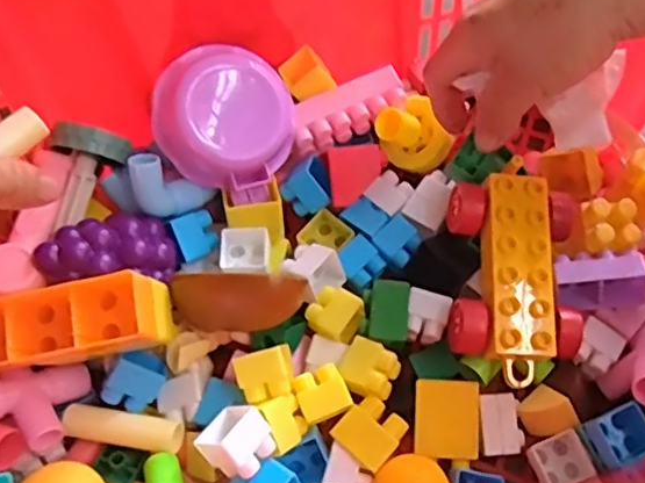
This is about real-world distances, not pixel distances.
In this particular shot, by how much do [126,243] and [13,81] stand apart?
0.10m

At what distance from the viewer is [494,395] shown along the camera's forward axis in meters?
0.34

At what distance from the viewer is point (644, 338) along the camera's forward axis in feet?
1.13

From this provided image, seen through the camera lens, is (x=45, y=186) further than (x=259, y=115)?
No

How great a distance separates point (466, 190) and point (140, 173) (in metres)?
0.17

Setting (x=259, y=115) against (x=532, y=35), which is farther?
(x=259, y=115)

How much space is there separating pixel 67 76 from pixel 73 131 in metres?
0.03

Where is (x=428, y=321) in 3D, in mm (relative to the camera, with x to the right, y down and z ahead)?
(55, 41, 353)

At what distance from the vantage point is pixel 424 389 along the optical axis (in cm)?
34.4

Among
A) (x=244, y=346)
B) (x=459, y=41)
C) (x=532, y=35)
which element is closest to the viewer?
(x=532, y=35)

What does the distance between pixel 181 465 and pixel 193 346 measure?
0.184 ft

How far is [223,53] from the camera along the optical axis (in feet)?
1.19

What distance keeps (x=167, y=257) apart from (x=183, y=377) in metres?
0.06

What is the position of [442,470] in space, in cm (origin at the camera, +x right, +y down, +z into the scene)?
(5.9, 11.3, 33.1)

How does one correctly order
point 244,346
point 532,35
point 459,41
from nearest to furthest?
point 532,35 → point 459,41 → point 244,346

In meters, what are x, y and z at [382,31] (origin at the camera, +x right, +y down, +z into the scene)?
(0.037, -0.126, 0.414)

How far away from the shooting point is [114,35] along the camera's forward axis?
1.164 ft

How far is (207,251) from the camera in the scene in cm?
37.1

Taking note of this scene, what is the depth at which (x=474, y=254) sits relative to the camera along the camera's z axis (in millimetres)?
361

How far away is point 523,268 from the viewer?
1.109ft

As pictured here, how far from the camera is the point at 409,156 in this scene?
40.9 cm

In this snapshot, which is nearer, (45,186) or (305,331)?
(45,186)

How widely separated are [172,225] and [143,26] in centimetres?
10.1
